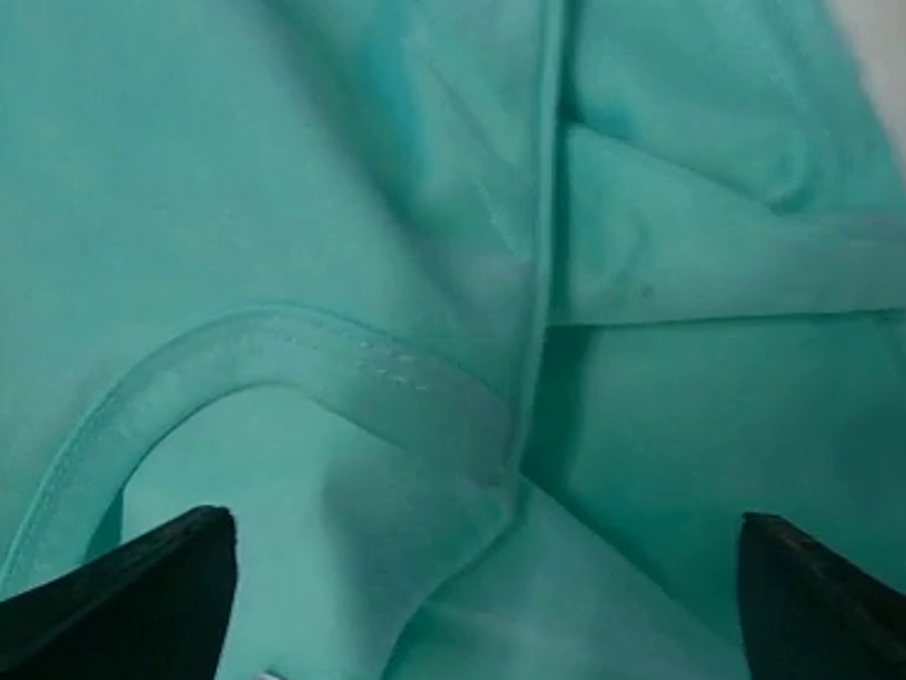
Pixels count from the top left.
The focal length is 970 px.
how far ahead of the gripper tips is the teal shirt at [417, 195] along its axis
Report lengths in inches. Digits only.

3.2

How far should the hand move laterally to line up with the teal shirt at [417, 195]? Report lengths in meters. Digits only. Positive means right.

-0.015

